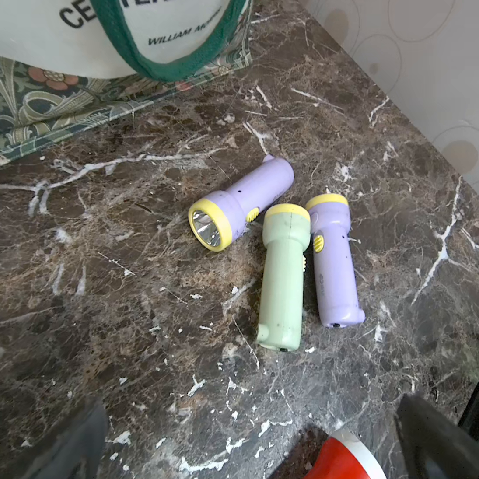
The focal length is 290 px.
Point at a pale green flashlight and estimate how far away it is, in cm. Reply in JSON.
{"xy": [285, 218], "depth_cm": 26.7}
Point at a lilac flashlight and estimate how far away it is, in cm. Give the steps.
Location: (340, 312)
Opposite edges: (324, 193), (343, 326)
Size in pixels = √((343 - 324)² + (326 - 193)²) = 134 px
Physical size ≈ 12.1 cm
Distance = focal length × physical size / size in pixels = 290 × 12.1 / 134 = 26.2 cm
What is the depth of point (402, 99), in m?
0.554
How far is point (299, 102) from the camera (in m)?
0.417
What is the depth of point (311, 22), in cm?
52.3
